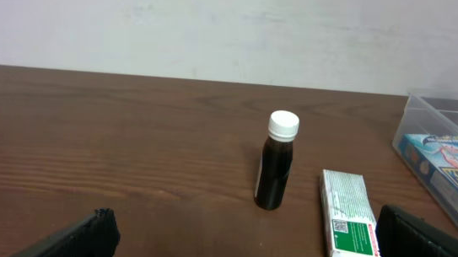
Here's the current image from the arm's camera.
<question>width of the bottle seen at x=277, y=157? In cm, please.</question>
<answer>3.2</answer>
